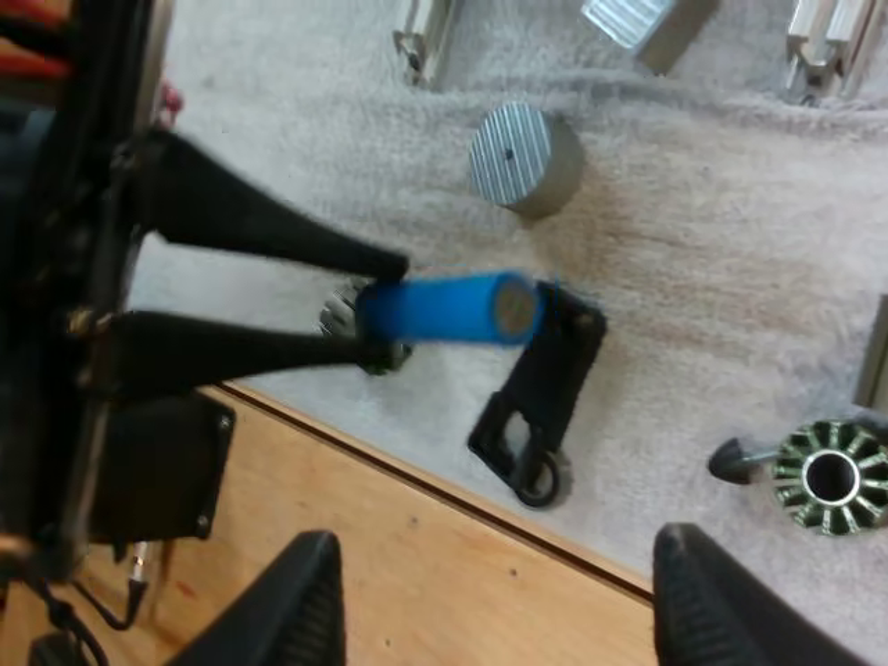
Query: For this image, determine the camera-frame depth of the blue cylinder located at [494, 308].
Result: Somewhere near 19.9 cm.
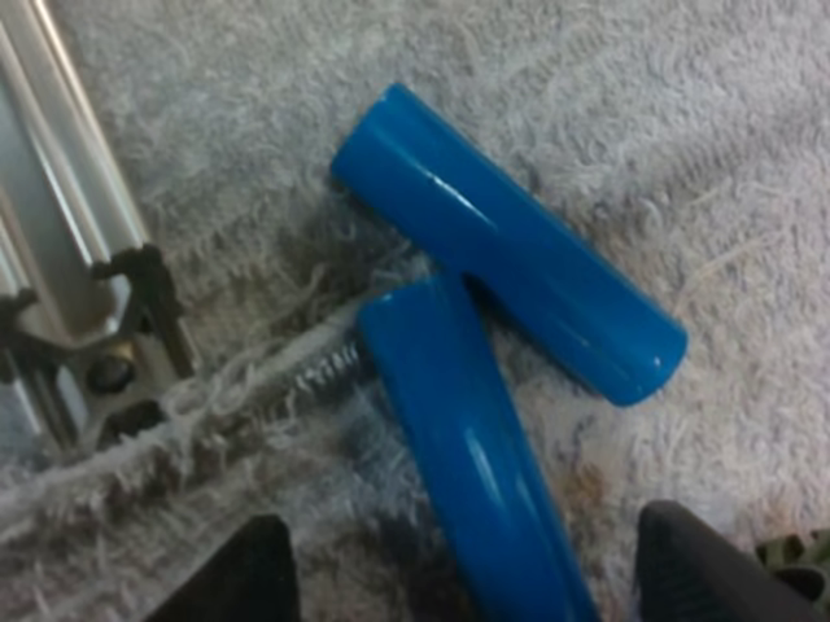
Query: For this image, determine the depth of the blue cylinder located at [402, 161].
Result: Somewhere near 12.2 cm.
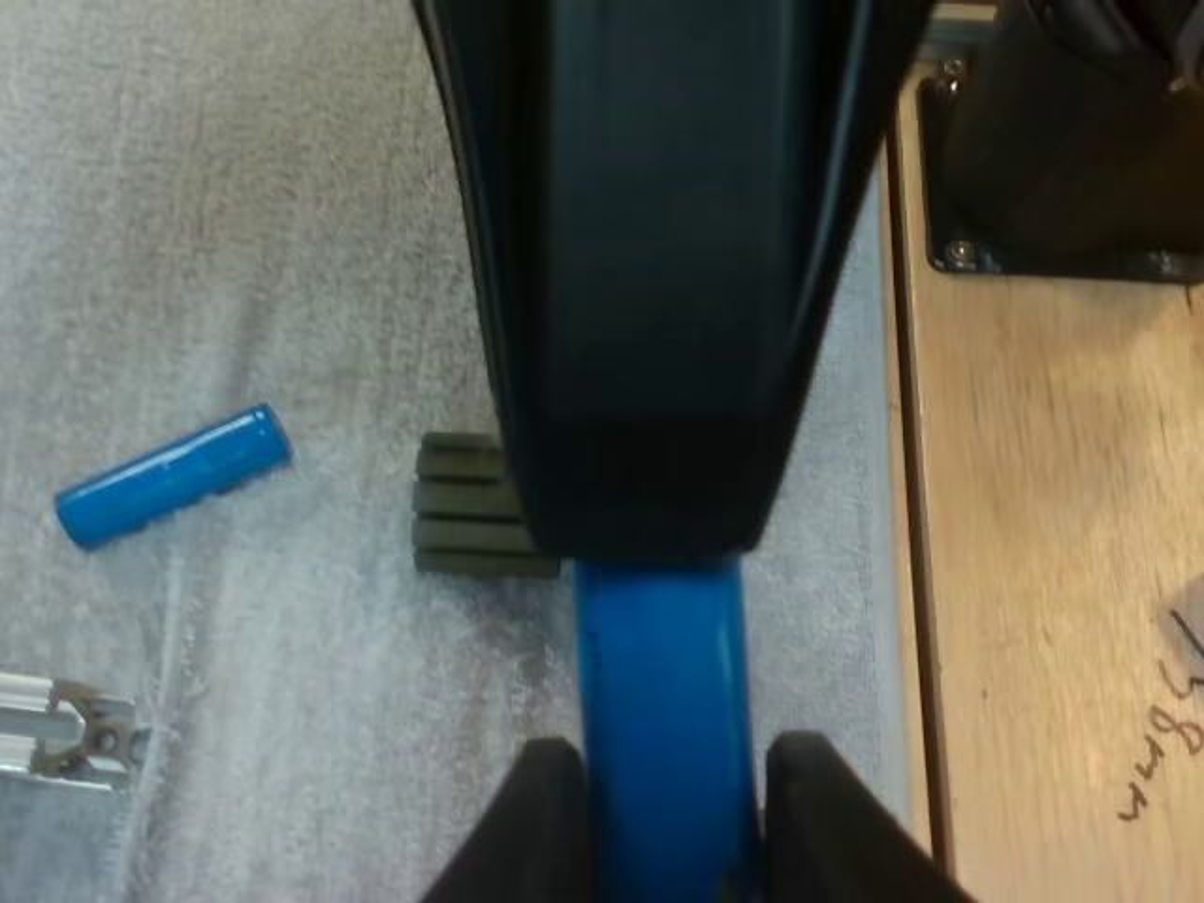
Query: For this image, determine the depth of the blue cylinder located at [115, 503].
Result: Somewhere near 32.8 cm.
